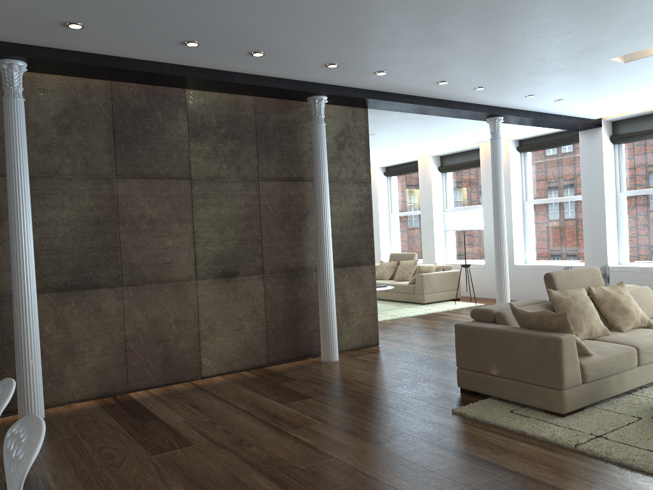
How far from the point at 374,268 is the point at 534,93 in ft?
9.55

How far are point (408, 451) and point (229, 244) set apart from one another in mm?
3063

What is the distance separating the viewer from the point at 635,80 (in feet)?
21.4

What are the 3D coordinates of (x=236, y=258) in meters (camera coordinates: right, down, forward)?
(-0.94, 0.14, 5.90)

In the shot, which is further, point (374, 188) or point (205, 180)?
point (374, 188)

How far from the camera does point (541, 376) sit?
406cm

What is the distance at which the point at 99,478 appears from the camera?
11.0 ft

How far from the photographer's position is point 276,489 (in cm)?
309

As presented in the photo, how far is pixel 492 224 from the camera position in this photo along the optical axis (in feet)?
35.7

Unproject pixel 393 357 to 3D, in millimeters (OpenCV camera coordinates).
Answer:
(735, 1241, 6233)

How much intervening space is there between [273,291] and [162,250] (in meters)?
1.29

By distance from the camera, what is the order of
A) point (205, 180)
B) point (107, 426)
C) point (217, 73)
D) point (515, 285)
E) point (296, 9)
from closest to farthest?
point (296, 9), point (107, 426), point (217, 73), point (205, 180), point (515, 285)

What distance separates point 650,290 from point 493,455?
3461 mm

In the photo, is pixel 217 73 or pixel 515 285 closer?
pixel 217 73

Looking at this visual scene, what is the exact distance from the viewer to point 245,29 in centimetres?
438

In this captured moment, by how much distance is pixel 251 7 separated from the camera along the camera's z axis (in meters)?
3.97

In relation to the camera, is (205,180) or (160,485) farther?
(205,180)

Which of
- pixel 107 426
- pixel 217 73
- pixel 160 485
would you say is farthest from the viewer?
pixel 217 73

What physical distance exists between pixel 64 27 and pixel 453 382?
4.28m

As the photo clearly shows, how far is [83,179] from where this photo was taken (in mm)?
5083

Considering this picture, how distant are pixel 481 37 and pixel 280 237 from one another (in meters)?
2.84

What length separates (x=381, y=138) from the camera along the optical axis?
9684 mm

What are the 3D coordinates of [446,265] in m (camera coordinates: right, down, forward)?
(2.36, 0.41, 11.08)
